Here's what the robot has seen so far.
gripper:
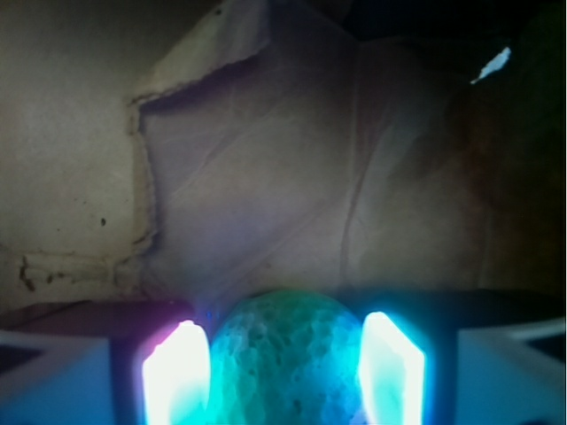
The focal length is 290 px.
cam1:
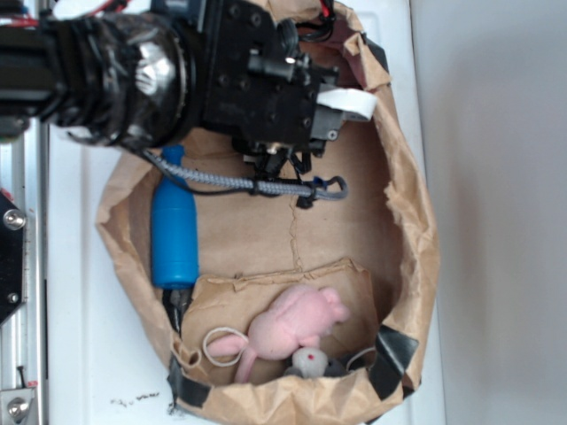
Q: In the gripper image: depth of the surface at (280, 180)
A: 10.3 cm
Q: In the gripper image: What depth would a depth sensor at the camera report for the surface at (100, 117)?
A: 9.6 cm
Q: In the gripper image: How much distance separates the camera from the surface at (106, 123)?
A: 9.7 cm
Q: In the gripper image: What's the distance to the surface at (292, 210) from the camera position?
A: 10.4 cm
